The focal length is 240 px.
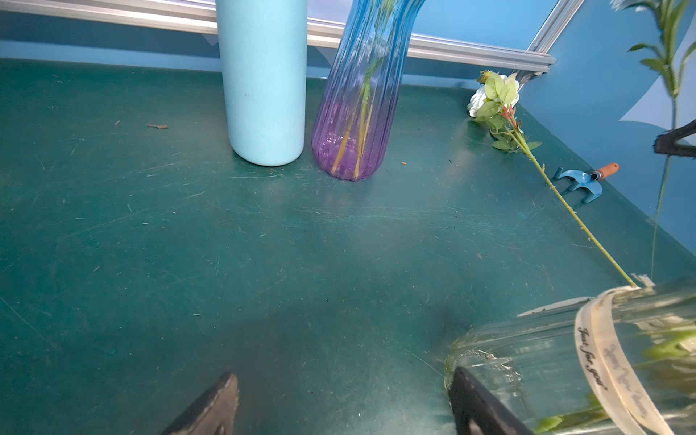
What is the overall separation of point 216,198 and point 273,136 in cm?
9.2

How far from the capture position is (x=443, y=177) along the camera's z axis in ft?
1.270

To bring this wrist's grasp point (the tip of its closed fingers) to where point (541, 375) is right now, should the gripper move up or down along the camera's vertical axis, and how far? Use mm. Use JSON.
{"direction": "down", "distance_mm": 32}

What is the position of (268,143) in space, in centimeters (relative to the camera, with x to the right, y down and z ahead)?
(-8.9, -9.7, 28.6)

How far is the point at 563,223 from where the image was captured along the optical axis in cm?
39.5

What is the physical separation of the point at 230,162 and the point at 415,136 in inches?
12.21

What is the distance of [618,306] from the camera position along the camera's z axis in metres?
0.127

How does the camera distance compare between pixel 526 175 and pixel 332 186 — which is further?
pixel 526 175

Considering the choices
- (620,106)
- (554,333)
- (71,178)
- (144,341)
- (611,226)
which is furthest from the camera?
(620,106)

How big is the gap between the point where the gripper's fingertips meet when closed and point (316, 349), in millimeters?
127

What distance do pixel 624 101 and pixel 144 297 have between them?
84.1 centimetres

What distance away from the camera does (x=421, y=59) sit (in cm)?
52.7

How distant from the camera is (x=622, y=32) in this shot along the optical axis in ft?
1.575

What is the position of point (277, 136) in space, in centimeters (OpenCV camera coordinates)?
(-7.8, -10.3, 28.3)

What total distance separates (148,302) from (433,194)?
35.0 cm

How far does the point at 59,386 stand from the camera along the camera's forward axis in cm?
16.5

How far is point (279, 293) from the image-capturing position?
0.754 feet

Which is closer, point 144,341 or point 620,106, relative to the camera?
point 144,341

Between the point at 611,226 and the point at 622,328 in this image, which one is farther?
the point at 611,226

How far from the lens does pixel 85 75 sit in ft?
1.083

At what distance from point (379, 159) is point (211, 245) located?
0.222 metres

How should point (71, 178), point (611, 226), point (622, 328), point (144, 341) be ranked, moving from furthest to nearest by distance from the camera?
1. point (611, 226)
2. point (71, 178)
3. point (144, 341)
4. point (622, 328)

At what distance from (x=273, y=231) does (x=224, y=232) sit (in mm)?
48

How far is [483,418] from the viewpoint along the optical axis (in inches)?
2.73

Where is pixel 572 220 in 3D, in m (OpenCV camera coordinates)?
(0.381, -0.018, 0.404)

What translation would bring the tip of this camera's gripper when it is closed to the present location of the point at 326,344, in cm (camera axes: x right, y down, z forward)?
(-1.6, 4.2, 12.0)

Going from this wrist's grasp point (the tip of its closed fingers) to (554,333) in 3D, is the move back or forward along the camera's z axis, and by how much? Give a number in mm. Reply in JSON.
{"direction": "forward", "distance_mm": 53}
